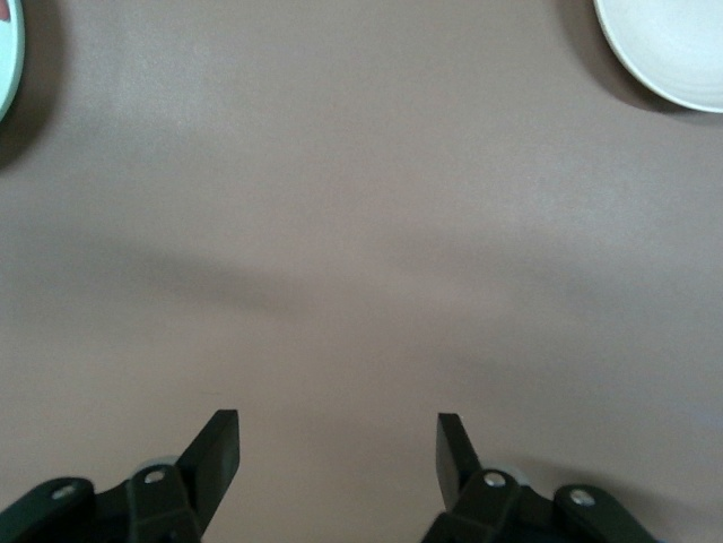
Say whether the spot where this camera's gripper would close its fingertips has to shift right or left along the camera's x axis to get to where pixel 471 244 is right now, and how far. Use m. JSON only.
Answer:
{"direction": "right", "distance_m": 0.088}

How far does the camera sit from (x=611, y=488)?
0.37 meters

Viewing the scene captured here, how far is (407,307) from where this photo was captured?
326 millimetres

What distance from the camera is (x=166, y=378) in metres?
0.33

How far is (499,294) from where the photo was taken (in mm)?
327

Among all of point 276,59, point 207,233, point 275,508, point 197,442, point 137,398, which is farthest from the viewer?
point 275,508

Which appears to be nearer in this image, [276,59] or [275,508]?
[276,59]

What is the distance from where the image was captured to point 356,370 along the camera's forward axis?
33.7 cm

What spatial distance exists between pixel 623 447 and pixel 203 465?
36.7cm

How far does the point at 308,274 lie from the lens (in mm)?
317

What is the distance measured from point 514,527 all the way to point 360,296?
230 millimetres

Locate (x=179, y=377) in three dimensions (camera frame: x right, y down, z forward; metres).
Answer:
(-0.142, 0.077, 0.332)

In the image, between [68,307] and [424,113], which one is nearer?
[424,113]

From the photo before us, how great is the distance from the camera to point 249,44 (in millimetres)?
281

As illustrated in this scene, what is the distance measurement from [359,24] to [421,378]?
25.3 cm

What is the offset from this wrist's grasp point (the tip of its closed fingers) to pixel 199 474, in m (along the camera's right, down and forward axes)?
(-0.035, -0.008, -0.046)

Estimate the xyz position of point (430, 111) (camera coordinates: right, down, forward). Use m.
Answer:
(0.045, -0.111, 0.295)

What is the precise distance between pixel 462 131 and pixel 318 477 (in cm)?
29.0

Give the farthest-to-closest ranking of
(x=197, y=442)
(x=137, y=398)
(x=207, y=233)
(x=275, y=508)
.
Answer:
(x=275, y=508) > (x=137, y=398) > (x=207, y=233) > (x=197, y=442)

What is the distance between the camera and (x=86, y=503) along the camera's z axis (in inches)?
3.98

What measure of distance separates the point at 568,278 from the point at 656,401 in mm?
134

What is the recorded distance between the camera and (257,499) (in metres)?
0.36

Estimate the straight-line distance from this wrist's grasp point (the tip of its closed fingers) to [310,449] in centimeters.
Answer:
20.5

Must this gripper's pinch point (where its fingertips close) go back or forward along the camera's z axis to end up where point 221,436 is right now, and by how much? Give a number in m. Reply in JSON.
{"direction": "back", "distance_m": 0.027}

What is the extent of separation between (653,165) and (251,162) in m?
0.28

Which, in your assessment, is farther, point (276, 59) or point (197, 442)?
point (276, 59)

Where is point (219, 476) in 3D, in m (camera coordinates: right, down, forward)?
(-0.045, 0.062, 0.136)
